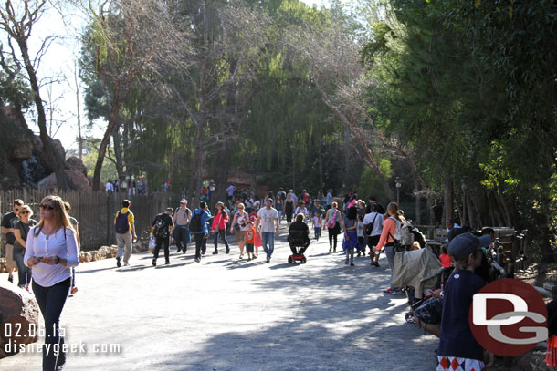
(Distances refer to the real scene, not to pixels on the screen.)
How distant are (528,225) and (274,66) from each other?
18.9m

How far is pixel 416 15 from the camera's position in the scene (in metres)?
11.3

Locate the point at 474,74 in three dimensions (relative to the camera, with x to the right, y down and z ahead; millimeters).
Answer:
(3030, -1724, 9875)

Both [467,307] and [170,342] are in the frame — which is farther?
[170,342]

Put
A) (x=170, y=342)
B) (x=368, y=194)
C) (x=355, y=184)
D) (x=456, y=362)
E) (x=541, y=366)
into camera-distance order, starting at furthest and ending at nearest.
1. (x=355, y=184)
2. (x=368, y=194)
3. (x=170, y=342)
4. (x=541, y=366)
5. (x=456, y=362)

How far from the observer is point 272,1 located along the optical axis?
38.4m

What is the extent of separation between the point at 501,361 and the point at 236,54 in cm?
2569

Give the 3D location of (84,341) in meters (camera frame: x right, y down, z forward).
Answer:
(-2.30, 1.85, 7.55)

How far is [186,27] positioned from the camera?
99.0ft

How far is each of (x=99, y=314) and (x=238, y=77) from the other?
2276cm

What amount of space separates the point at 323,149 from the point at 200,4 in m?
21.8

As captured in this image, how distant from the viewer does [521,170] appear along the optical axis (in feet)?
33.7

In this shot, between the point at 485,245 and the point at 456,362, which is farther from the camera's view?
the point at 485,245

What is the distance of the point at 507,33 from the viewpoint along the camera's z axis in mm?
7812

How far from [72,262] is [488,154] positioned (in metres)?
8.47

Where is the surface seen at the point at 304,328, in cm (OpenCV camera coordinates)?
(35, 193, 859)

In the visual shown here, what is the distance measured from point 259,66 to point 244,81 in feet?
7.56

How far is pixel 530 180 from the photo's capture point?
439 inches

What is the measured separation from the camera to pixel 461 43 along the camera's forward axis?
33.4ft

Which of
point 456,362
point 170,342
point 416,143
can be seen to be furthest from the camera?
point 416,143

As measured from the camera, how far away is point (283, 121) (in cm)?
3562

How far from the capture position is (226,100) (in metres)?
35.2

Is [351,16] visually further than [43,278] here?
Yes
